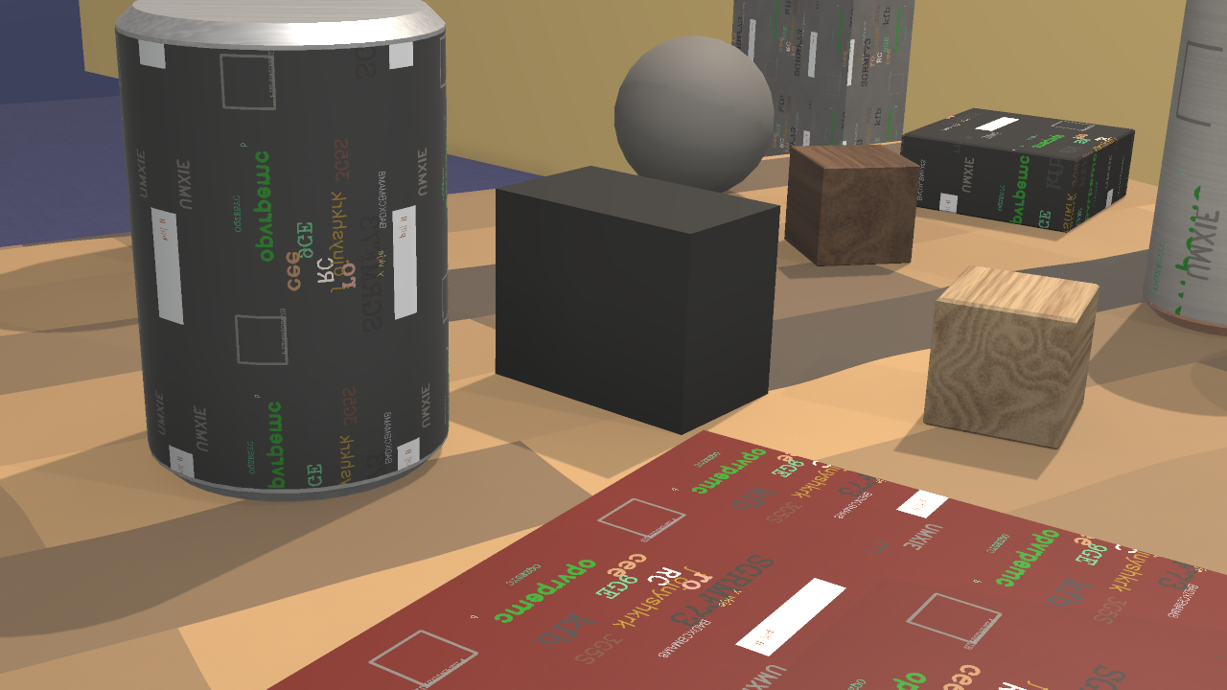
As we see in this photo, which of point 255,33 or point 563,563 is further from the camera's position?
point 255,33

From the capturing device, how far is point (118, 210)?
3.371 metres

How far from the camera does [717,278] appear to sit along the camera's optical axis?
1.292ft

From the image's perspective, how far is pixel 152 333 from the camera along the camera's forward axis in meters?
0.349

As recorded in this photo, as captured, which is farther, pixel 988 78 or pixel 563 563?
pixel 988 78

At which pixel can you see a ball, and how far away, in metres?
(694, 114), 0.602 metres

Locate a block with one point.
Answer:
(851,204)

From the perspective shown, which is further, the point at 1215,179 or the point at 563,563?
the point at 1215,179

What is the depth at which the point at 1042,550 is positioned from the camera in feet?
0.943

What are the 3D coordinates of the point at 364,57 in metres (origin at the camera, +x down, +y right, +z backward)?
(-0.061, -0.053, -0.323)

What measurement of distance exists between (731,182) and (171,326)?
325 millimetres

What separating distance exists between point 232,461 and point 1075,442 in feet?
0.708

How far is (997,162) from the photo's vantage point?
612 mm

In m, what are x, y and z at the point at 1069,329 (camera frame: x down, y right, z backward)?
(-0.004, 0.115, -0.384)

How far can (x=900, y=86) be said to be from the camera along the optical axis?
181.6cm

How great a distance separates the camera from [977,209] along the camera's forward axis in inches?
24.49

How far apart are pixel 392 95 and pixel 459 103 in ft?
12.009

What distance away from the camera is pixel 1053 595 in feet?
0.889
